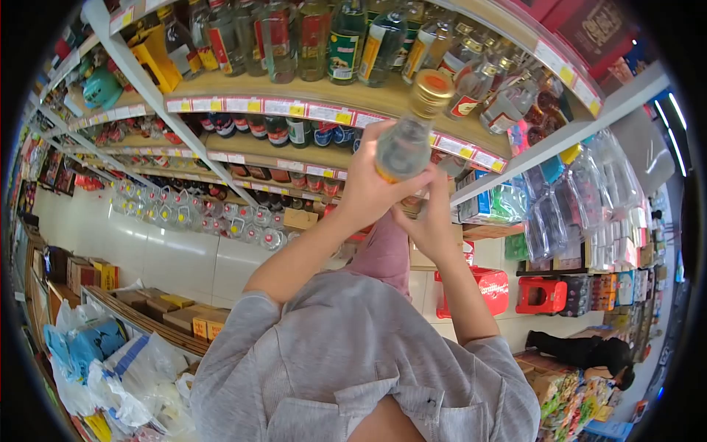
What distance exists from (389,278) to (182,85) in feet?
2.675

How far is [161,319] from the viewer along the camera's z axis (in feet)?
2.922

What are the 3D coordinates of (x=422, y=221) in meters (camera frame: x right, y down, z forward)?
(0.108, -0.008, 0.337)

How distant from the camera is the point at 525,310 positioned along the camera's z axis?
1.645 meters

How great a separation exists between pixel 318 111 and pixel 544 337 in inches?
127.81

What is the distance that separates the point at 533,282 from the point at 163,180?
130.47 inches

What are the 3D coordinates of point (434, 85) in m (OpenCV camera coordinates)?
(0.059, -0.101, 0.132)

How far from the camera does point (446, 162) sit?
2.035ft

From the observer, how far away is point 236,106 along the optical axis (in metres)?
0.391

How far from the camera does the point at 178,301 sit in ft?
4.010

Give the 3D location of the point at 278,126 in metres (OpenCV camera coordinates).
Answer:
(-0.203, -0.280, 0.571)

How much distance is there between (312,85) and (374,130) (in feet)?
0.829

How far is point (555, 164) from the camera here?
13.63 inches

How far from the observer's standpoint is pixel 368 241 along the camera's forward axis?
0.905m

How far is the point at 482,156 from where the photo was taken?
17.36 inches

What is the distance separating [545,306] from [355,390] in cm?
227.6

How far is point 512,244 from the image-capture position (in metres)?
1.727
